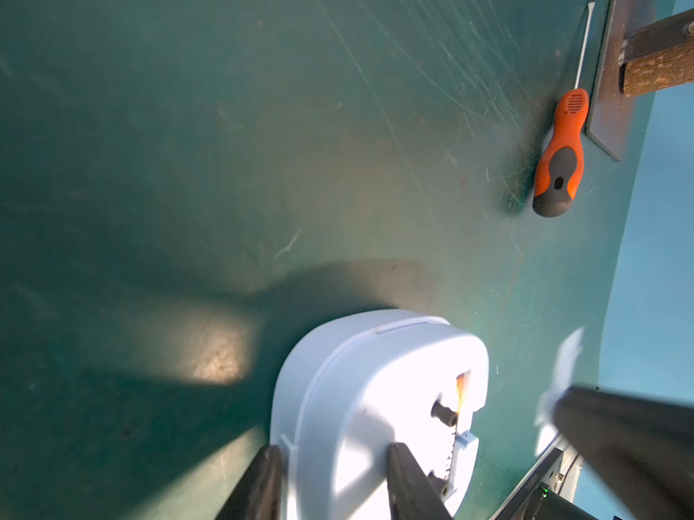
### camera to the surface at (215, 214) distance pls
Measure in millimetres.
around 84 mm

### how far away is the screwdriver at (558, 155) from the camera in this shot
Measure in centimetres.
around 20.6 cm

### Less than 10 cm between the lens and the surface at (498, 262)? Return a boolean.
false

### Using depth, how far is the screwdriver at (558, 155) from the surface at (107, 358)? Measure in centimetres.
around 25.8 cm

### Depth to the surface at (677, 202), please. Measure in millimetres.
around 425 mm

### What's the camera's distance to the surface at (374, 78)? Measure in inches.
around 4.5 in

